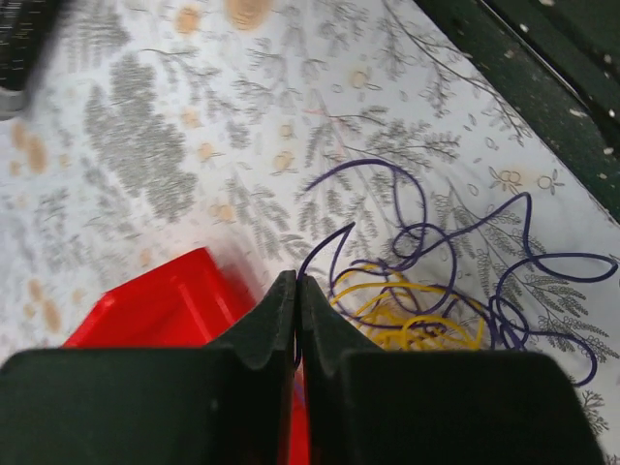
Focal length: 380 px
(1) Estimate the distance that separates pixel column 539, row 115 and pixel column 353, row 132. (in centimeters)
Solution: 9.2
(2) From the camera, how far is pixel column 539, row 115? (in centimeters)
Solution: 17.5
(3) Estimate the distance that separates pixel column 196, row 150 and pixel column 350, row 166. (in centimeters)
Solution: 12.4
